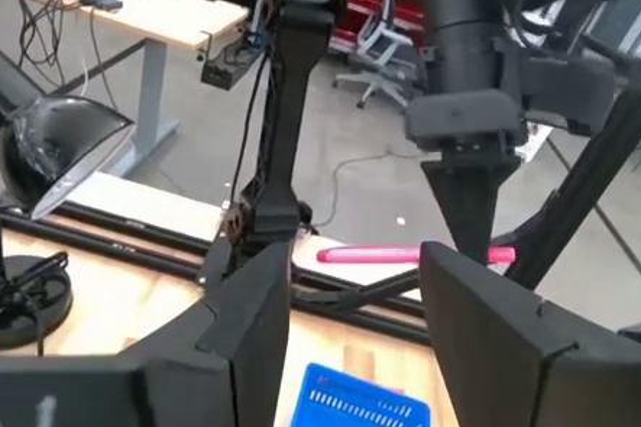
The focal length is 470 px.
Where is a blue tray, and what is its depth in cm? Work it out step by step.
Position in the image: (362, 407)
Edge pixels: (297, 402), (423, 402)
Span in pixels = 423 − 297 = 126 px
Physical span ≈ 14.8 cm
Distance = focal length × physical span / span in pixels = 470 × 14.8 / 126 = 55.2 cm
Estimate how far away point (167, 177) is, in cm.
232.4
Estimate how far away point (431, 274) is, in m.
0.098
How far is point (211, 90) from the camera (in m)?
3.293
